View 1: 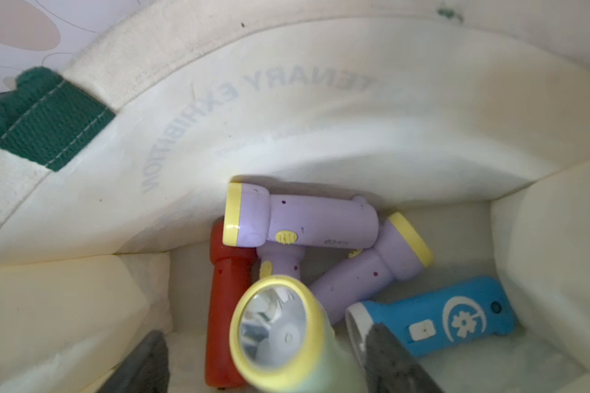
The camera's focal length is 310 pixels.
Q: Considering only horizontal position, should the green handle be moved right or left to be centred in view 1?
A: right
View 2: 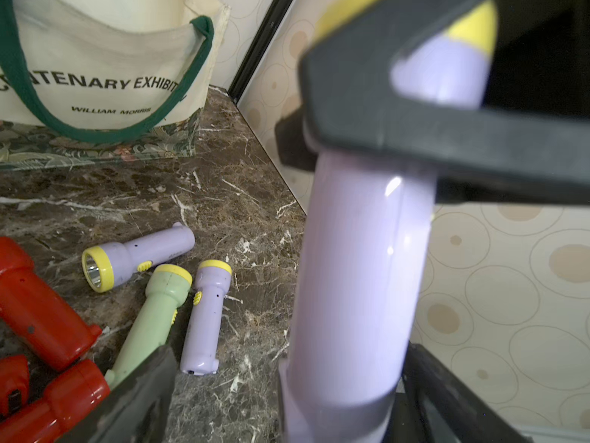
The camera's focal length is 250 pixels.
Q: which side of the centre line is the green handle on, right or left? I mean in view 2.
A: left
